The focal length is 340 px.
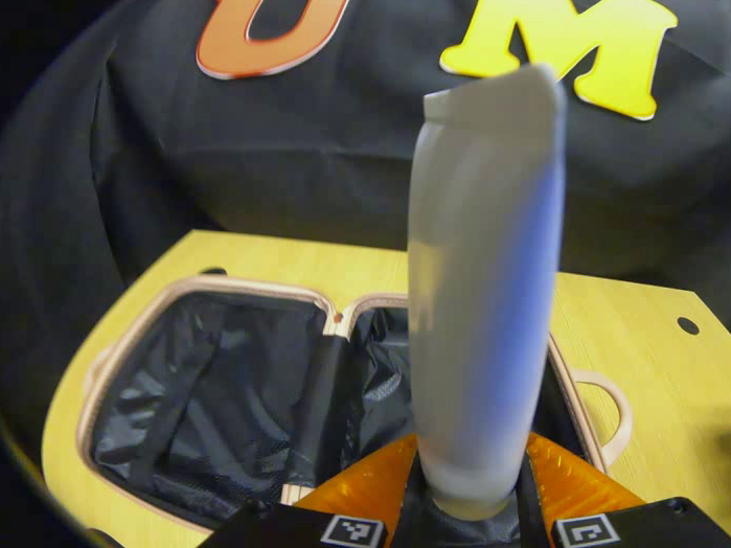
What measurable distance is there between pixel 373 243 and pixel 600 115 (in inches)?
16.46

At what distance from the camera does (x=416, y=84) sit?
0.378 meters

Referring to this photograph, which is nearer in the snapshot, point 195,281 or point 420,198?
point 420,198

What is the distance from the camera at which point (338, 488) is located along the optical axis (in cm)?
8.8

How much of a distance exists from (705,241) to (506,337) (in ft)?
2.310

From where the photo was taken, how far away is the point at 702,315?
395 millimetres

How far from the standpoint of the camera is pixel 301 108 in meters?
0.427

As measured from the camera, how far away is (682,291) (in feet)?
1.537

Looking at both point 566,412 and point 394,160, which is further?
point 394,160

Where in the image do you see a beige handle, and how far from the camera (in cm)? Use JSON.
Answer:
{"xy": [604, 414], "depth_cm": 26.8}

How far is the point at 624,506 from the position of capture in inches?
1.89

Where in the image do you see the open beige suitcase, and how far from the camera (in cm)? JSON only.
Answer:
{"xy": [228, 398], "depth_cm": 25.6}

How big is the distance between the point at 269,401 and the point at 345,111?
408 mm

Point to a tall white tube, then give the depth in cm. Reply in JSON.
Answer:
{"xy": [484, 289], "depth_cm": 6.2}

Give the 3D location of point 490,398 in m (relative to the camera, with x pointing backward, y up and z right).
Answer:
(-0.069, -0.034, 0.028)

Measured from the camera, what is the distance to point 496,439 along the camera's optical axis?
7.3 centimetres

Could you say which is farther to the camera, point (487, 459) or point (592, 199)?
point (592, 199)

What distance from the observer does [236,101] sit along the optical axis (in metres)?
0.430

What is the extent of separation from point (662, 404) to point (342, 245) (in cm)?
55.5

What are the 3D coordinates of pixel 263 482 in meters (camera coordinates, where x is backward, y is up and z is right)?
(-0.189, -0.162, -0.091)
